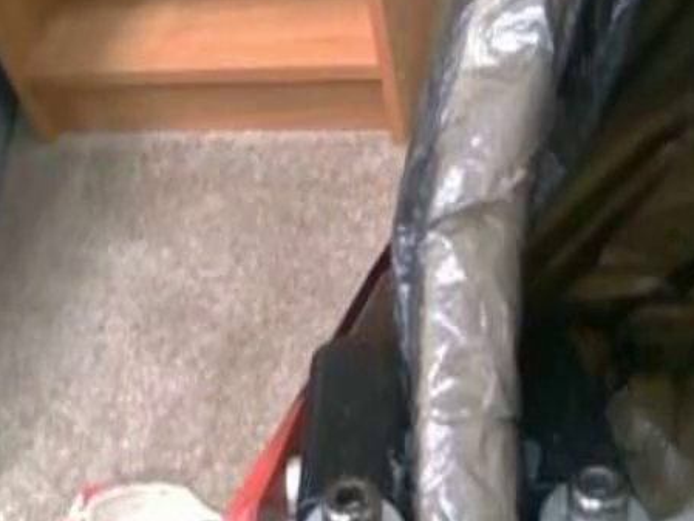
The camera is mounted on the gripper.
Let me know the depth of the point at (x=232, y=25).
31.1 inches
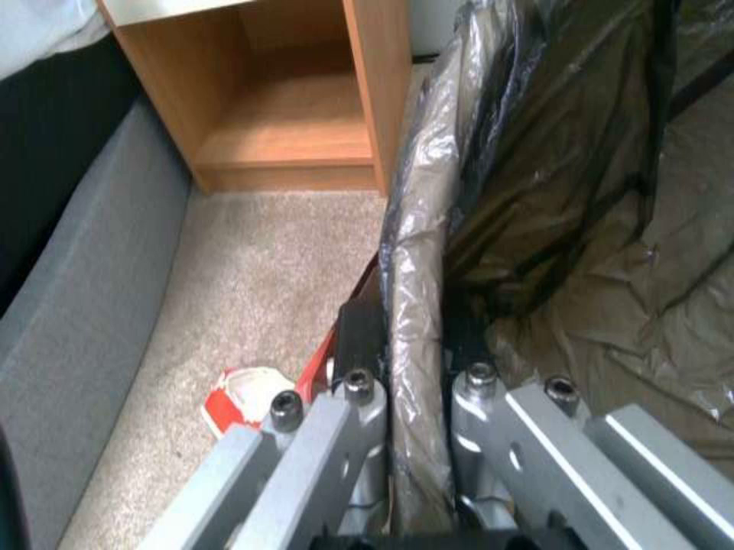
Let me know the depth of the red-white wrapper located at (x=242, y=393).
22.5 inches
